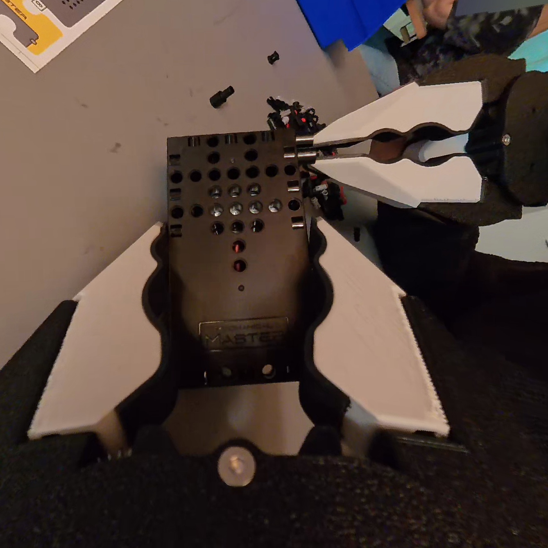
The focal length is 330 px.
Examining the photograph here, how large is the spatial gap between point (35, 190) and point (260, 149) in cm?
8.8

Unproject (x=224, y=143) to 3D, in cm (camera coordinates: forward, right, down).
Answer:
(13.9, -2.2, -5.7)

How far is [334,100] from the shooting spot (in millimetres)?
397

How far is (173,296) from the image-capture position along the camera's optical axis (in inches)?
4.88

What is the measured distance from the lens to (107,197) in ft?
0.43

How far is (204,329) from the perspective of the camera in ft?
0.40

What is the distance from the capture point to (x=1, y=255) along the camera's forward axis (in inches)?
3.77

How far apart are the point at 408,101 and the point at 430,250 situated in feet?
0.74

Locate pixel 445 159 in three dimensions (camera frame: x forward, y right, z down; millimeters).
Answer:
(185, 90, -62)

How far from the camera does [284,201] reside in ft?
0.45

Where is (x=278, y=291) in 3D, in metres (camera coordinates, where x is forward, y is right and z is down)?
(0.128, 0.001, 0.006)

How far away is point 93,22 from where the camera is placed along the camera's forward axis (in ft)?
0.46

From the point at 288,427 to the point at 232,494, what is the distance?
0.519 feet

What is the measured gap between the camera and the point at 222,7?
0.23 m

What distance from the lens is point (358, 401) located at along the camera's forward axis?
2.71 inches

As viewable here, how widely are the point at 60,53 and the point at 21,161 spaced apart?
0.183ft

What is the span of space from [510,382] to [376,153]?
0.659 ft

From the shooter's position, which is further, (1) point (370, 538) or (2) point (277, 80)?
(2) point (277, 80)

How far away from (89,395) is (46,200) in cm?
8.2

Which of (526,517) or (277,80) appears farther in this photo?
(277,80)
